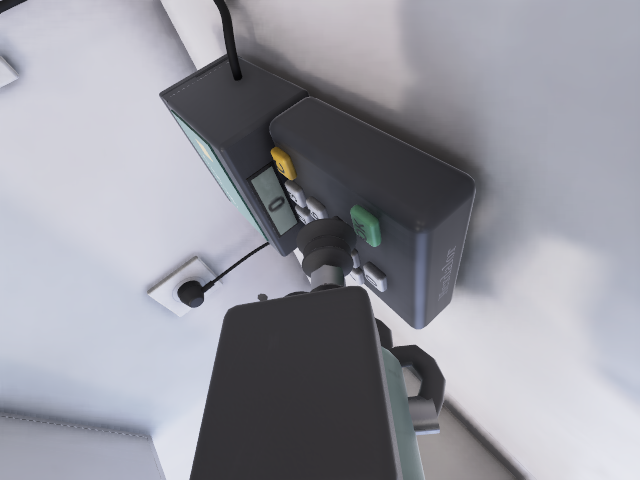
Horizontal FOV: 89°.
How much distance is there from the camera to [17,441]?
1.363 feet

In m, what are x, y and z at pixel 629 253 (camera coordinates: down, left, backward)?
(0.004, -0.087, -0.092)

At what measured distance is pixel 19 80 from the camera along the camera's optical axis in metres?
0.267

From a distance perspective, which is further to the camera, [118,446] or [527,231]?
[118,446]

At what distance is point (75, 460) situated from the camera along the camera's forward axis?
470 mm

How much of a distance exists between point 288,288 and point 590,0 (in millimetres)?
645

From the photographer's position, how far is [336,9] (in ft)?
0.399

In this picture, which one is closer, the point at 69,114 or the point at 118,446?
the point at 69,114

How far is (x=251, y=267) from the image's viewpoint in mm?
572

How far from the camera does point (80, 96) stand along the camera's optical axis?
296mm

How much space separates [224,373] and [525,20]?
0.101m

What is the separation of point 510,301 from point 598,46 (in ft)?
0.371

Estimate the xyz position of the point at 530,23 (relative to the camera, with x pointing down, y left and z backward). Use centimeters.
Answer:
(-5.0, -4.9, -7.5)

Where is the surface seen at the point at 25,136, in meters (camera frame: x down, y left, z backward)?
(-0.091, 0.260, -0.288)

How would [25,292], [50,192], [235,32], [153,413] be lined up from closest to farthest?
[235,32] < [50,192] < [25,292] < [153,413]

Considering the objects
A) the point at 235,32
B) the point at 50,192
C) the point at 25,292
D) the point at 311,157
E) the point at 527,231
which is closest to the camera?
the point at 527,231

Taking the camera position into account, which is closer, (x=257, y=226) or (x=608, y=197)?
(x=608, y=197)

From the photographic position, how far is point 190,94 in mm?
193

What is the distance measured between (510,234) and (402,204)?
0.156 feet

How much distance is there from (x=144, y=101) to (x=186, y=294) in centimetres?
26.3

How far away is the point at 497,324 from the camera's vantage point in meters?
0.176

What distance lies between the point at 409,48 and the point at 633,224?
0.082m

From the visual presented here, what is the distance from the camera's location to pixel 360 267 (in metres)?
0.184
